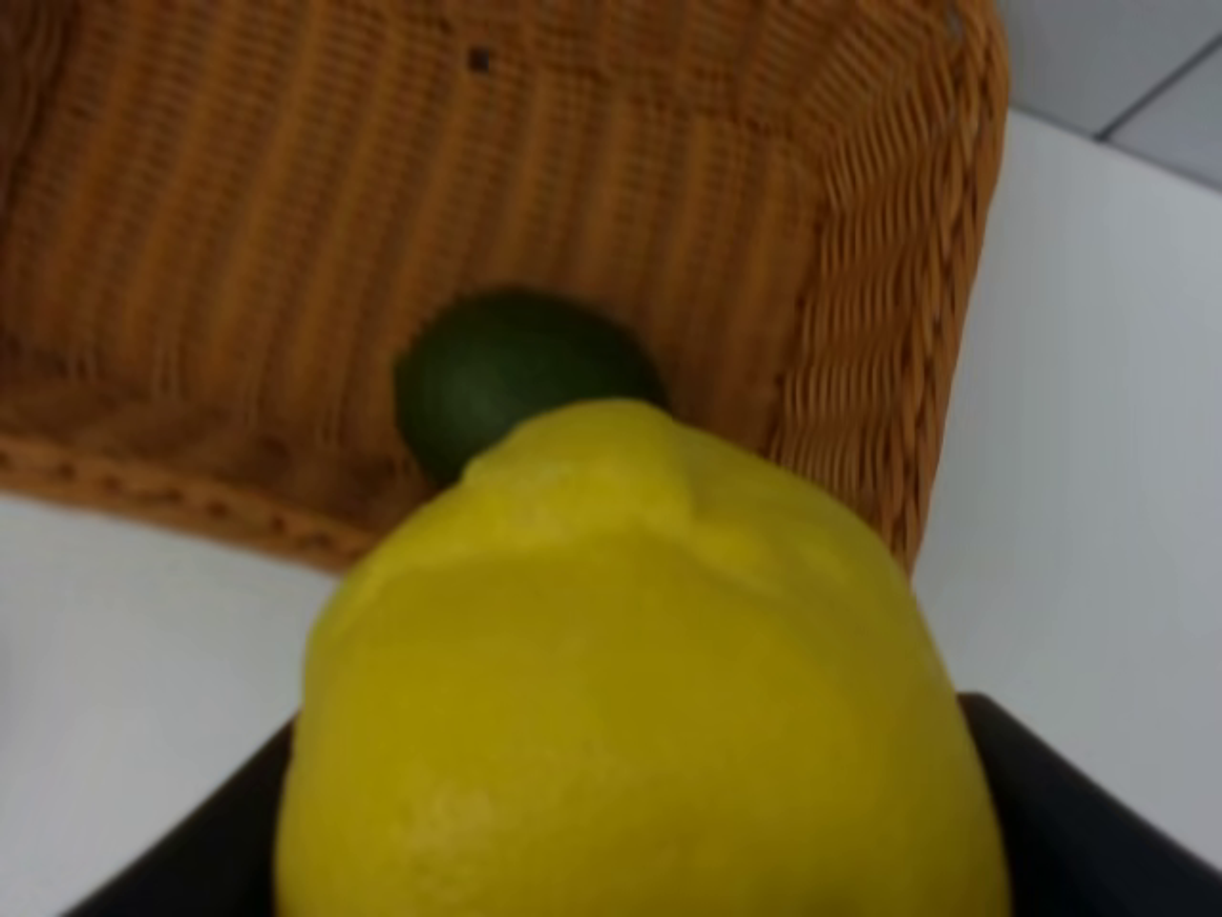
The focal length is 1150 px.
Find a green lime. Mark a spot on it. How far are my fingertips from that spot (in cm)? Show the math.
Where the fingertips would meet: pixel (656, 761), depth ≈ 12.0 cm
Green lime: pixel (518, 373), depth ≈ 29.1 cm
Forward = object depth − fingertip depth = 29.1 − 12.0 = 17.1 cm
Right of the fingertips ≈ -2.8 cm
Down from the fingertips ≈ -5.4 cm
Total distance = √(forward² + right² + down²) = √(17.1² + (-2.8)² + (-5.4)²) = 18.1 cm
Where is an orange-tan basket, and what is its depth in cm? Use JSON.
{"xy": [230, 213], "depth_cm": 36.3}
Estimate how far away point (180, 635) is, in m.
0.345
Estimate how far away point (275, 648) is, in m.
0.348
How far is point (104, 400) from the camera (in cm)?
32.0
